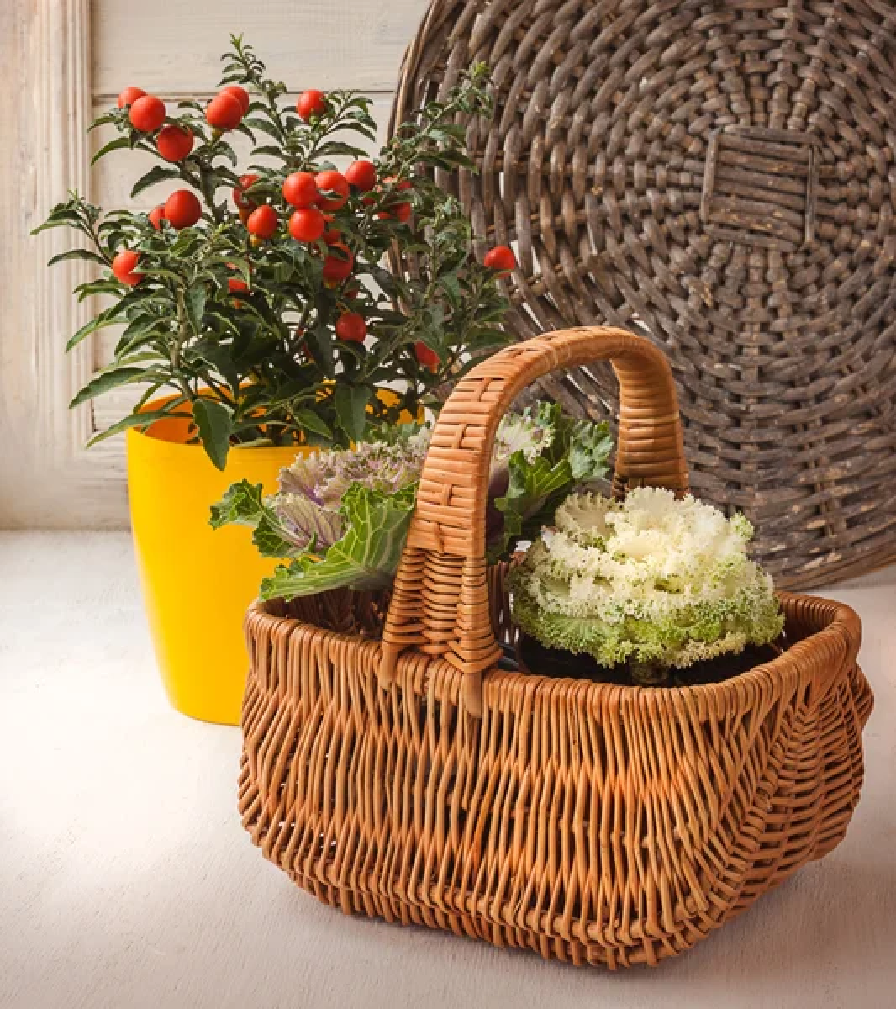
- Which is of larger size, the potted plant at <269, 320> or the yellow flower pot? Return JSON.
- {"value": "potted plant"}
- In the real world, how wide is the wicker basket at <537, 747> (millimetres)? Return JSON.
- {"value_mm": 315}
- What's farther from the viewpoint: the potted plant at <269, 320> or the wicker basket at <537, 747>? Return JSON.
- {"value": "potted plant"}
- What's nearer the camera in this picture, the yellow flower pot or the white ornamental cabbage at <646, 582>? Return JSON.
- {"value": "white ornamental cabbage"}
